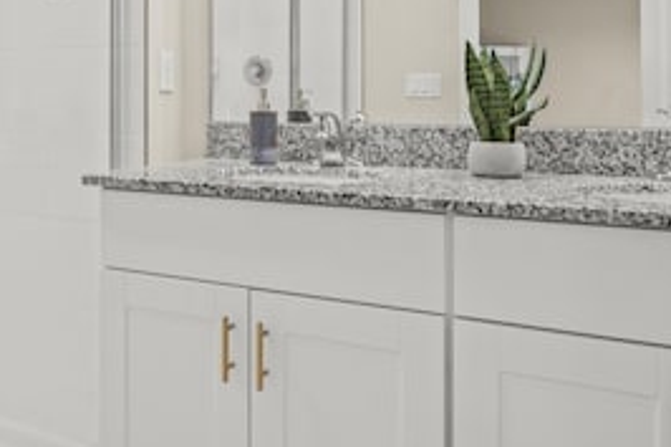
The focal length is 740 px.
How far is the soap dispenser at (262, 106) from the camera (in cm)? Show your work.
Opposite edges: (259, 56), (265, 165)
Actual span ≈ 28.1 cm
Span in the image = √((265 − 259)² + (165 − 56)²) = 109 px
Distance = focal length × actual span / span in the image = 740 × 28.1 / 109 = 190.8 cm
